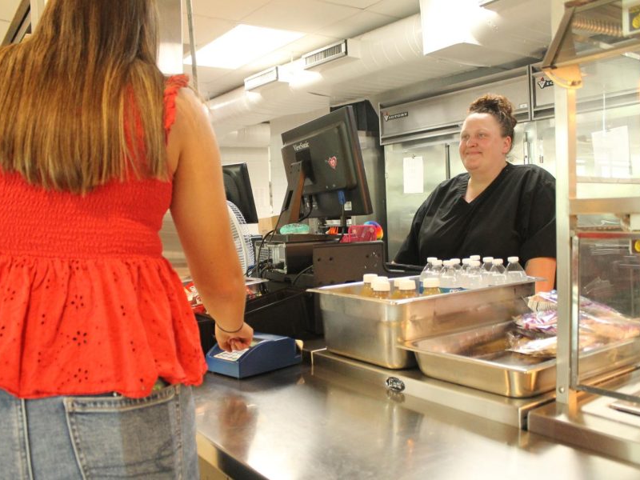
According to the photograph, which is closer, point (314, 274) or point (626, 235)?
point (626, 235)

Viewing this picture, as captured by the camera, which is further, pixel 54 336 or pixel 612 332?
pixel 612 332

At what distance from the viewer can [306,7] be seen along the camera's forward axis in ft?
13.4

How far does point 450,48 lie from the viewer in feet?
11.6

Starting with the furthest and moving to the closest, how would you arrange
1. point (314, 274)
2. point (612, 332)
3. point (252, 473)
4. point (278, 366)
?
point (314, 274) > point (278, 366) > point (612, 332) > point (252, 473)

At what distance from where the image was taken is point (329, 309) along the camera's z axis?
4.71ft

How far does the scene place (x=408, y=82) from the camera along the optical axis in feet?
16.4

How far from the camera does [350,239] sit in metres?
2.05

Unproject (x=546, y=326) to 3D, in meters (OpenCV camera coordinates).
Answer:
(0.52, 0.20, 1.32)

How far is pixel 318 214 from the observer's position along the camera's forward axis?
227cm

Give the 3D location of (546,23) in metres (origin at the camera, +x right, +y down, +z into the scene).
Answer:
(1.27, -1.21, 3.23)

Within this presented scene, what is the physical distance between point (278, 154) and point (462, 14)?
419cm

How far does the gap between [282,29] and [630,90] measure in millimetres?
3780

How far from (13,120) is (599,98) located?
101cm

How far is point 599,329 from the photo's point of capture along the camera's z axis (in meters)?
1.09

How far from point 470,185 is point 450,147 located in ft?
7.00

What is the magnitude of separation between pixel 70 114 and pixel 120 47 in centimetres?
13

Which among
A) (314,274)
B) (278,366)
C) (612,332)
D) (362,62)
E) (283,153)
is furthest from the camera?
(362,62)

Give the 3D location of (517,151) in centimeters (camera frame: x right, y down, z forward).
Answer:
(142, -64, 416)

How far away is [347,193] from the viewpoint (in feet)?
6.82

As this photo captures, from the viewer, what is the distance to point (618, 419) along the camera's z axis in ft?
3.12

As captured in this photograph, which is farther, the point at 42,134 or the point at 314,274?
the point at 314,274

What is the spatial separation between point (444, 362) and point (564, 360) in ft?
0.75
